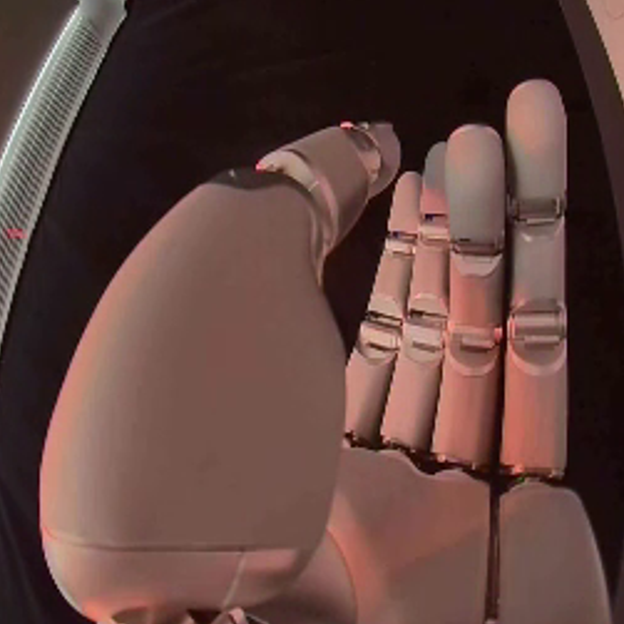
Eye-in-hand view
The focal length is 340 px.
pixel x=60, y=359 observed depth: 0.962m
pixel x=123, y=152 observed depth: 1.021m
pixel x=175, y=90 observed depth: 0.987m
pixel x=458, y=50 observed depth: 0.690m
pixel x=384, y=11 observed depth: 0.775m
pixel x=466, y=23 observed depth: 0.692m
